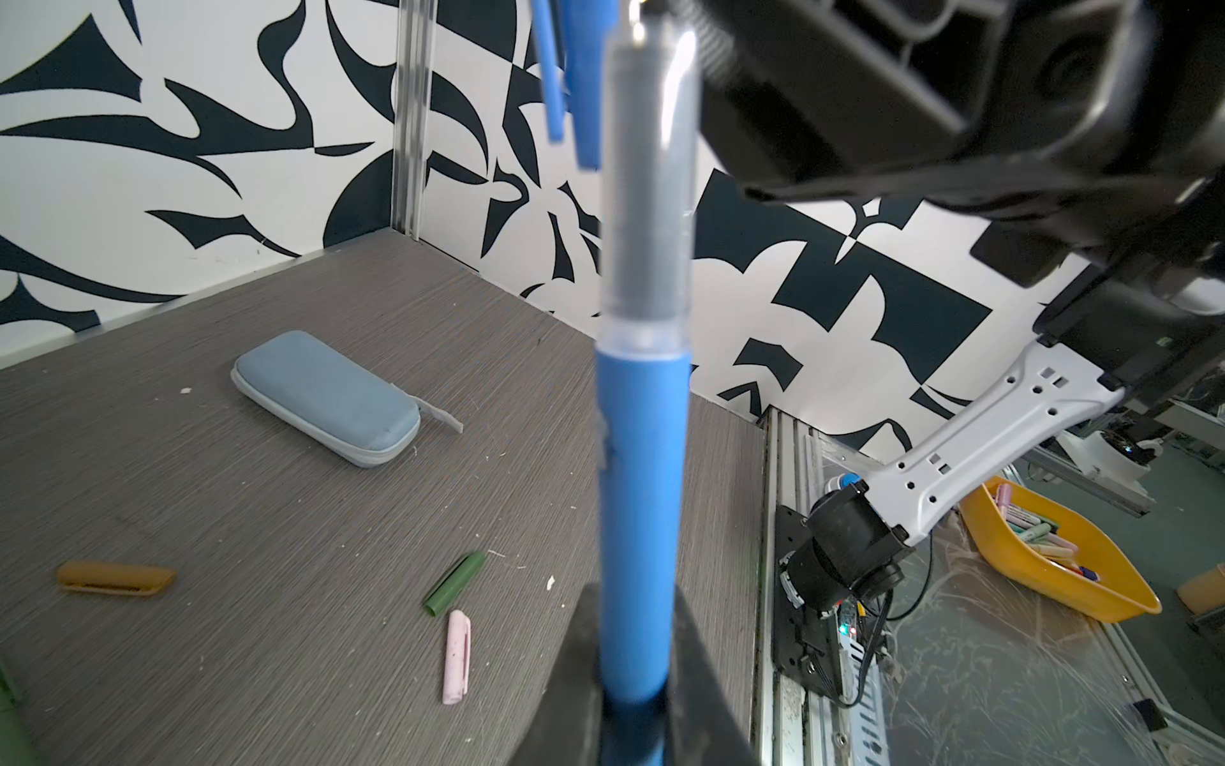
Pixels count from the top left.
Query: Which of the pale blue case at (324, 398) or the yellow tray at (1120, 591) is the shorter distance from the camera?
Result: The pale blue case.
Query: Compute the real length of the pale blue case at (324, 398). No need to be exact.
Result: 0.18 m.
Query: Does the pale blue case at (324, 398) measure less than 0.06 m from side to side? (Y/N)
Result: N.
Query: Estimate, in the real 3D scene, the distance from the yellow tray at (1120, 591) to the pale blue case at (324, 398). No need to be exact.
Result: 1.11 m.
